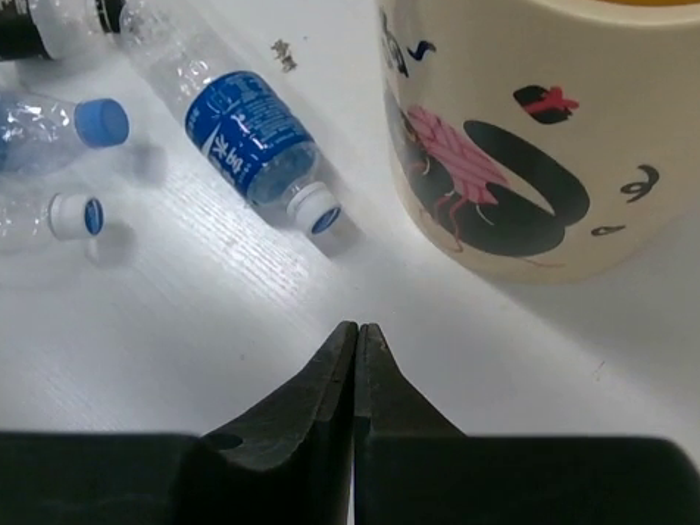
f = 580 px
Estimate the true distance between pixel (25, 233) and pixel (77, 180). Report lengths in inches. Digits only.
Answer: 2.2
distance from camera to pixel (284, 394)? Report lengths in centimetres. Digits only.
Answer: 9.4
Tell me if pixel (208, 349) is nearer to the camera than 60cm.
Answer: Yes.
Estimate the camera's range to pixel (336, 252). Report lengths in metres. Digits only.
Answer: 0.403
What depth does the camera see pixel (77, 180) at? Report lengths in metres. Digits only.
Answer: 0.443
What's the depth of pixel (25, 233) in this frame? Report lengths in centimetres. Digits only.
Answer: 41.2
